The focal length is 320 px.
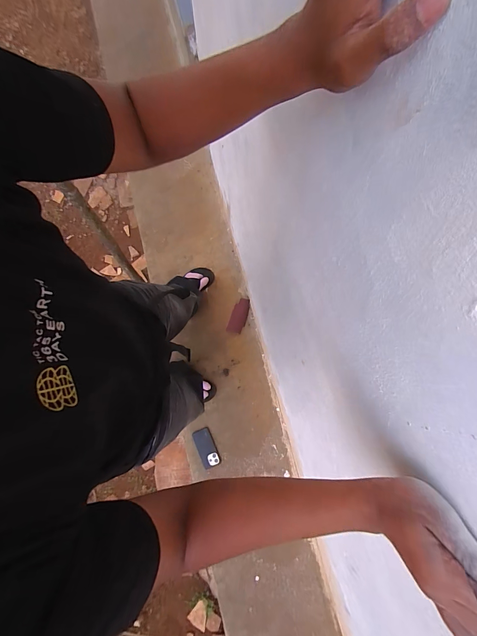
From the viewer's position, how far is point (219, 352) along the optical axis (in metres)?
1.565

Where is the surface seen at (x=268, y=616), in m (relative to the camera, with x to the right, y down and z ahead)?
(0.129, 1.273, 1.347)

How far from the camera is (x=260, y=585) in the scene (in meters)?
1.365

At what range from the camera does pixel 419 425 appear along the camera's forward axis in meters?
0.294

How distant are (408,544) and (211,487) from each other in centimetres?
23.2

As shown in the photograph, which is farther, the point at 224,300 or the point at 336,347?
the point at 224,300

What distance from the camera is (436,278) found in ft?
0.719

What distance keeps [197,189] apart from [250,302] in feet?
2.339

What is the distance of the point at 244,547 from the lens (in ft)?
1.177

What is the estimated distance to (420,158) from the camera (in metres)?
0.205

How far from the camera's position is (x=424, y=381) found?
268mm

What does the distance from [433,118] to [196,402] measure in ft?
3.044

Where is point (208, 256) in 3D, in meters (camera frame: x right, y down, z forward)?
(-0.153, -0.316, 1.621)

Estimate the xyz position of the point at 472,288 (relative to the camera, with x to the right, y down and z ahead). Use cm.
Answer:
(14.2, -1.8, 19.1)

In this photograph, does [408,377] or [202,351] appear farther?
[202,351]

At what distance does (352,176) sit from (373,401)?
25.6 cm

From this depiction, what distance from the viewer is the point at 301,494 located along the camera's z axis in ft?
1.191

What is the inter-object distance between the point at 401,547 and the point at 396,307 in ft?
0.691

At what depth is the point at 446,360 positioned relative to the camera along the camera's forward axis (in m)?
0.233

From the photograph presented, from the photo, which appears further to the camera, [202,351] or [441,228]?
[202,351]

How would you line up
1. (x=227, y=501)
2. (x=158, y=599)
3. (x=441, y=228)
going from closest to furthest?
(x=441, y=228) → (x=227, y=501) → (x=158, y=599)

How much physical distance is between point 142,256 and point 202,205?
26.54 inches

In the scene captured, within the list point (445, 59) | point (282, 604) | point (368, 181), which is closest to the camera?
point (445, 59)
